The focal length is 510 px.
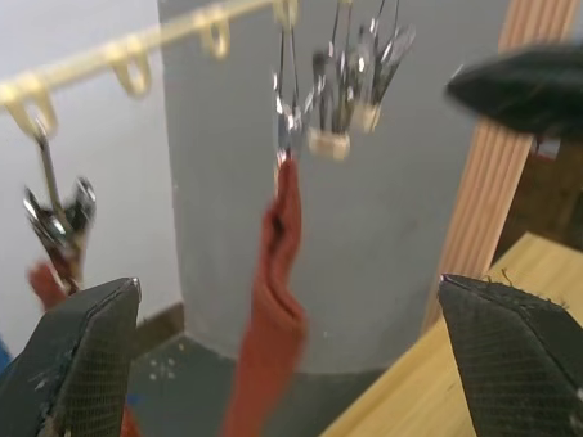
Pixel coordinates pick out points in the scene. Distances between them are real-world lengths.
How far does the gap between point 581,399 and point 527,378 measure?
0.01m

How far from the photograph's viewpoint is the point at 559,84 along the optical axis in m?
0.16

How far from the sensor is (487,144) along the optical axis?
0.46 meters

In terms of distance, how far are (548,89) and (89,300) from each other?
151 millimetres

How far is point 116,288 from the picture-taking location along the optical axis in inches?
3.58

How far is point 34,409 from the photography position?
0.191 ft

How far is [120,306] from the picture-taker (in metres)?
0.09

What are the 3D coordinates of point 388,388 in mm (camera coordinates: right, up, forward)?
(70, -125, 370)

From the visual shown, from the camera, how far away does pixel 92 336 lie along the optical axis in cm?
7.2

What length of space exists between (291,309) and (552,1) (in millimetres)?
329

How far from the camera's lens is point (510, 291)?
89 mm

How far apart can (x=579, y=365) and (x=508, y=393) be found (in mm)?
14

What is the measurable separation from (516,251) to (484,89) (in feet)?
1.35

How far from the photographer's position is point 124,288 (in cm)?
9.3

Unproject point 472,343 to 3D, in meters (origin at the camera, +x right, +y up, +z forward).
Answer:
(0.033, -0.023, 0.093)

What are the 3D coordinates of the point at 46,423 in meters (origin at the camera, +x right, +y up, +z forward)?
(-0.029, -0.025, 0.057)

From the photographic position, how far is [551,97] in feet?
0.55

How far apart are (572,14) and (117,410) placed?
0.44 meters
